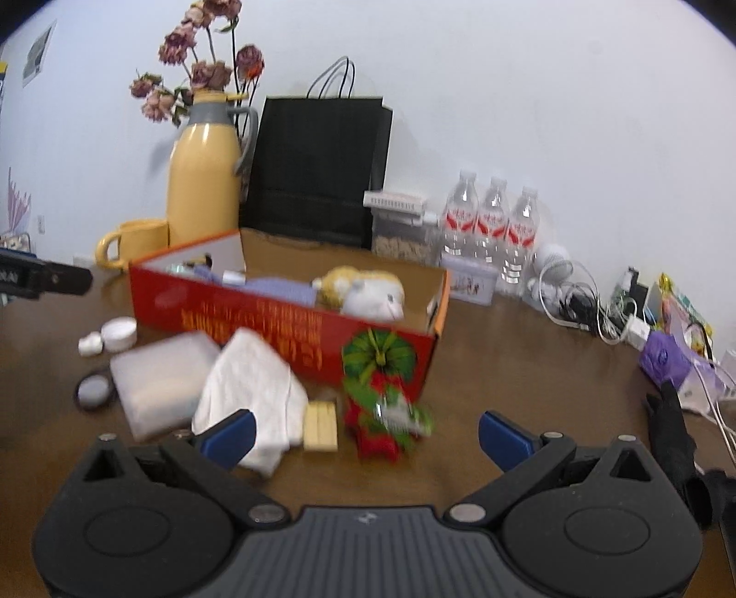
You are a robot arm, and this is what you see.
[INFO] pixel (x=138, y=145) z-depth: 0.757 meters
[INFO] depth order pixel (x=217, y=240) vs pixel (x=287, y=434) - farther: Pixel (x=217, y=240)
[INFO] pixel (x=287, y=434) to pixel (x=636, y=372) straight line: 0.522 meters
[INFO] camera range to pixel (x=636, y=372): 0.418 meters
